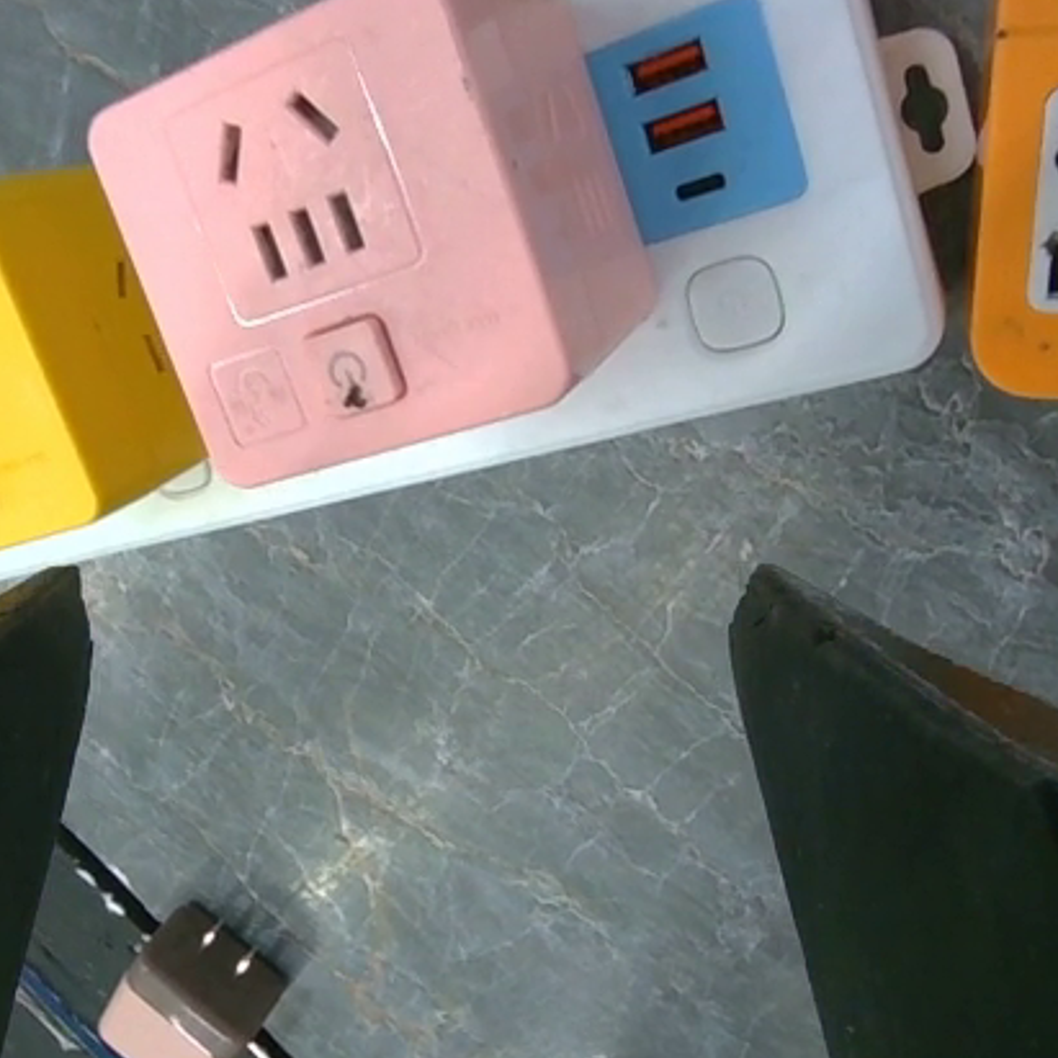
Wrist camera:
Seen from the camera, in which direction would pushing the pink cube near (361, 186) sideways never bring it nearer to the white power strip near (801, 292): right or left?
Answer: Left.
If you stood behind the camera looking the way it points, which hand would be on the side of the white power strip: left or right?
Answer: Right.
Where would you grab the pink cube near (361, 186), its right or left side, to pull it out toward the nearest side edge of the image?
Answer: Left.
